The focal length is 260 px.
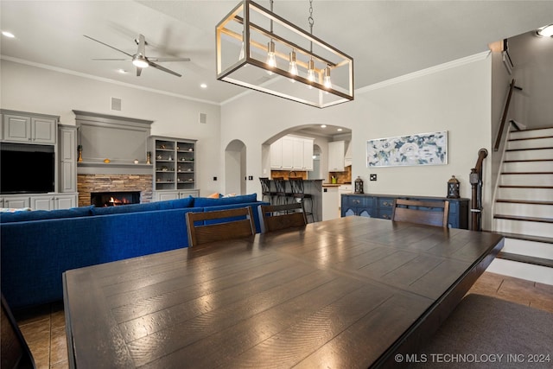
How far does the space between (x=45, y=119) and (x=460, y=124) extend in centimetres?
694

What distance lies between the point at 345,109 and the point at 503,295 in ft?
11.5

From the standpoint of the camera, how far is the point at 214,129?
7.43 m

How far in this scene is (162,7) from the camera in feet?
8.07

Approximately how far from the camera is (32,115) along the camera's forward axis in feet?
15.3

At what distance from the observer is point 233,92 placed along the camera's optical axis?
6633 millimetres

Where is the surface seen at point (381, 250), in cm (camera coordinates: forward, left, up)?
(140, -57, -36)

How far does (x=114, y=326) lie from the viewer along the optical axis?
70 centimetres

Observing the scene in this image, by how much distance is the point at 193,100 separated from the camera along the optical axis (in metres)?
7.05

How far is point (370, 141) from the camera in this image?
450 cm

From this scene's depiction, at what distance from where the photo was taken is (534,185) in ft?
11.8

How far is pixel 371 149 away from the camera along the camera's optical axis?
4492 mm

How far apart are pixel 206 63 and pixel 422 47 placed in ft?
11.7

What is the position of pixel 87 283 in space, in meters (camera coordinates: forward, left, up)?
(0.96, 0.71, -0.37)

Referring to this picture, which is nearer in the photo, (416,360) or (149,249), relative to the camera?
(416,360)

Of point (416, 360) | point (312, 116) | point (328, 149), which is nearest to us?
point (416, 360)

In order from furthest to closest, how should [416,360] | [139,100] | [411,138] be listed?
[139,100]
[411,138]
[416,360]

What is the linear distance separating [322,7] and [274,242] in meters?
2.39

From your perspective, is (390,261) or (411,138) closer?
(390,261)

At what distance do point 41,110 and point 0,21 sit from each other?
1.78 meters

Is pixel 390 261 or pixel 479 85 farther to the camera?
pixel 479 85

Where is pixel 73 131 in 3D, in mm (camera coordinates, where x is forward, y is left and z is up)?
(5160, 4056, 1055)

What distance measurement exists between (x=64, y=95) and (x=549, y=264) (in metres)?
8.11
